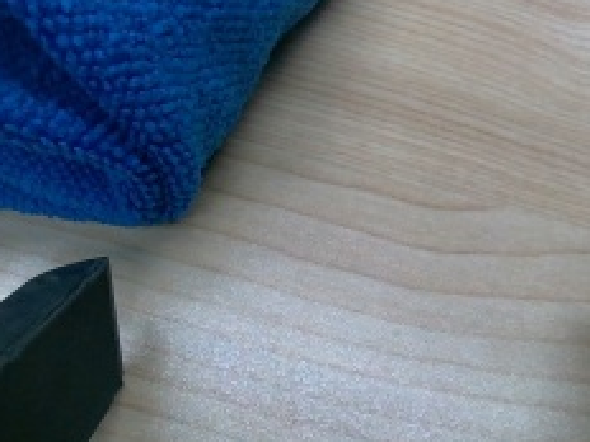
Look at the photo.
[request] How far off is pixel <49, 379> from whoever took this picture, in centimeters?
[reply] 6.6 centimeters.
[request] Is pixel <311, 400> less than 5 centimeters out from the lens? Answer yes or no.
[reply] No.
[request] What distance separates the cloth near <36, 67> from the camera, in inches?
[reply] 3.2 inches.
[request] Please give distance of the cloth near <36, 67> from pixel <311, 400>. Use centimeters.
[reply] 6.8 centimeters.
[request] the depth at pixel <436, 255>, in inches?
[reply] 4.3 inches.
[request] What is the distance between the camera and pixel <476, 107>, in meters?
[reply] 0.126 meters.
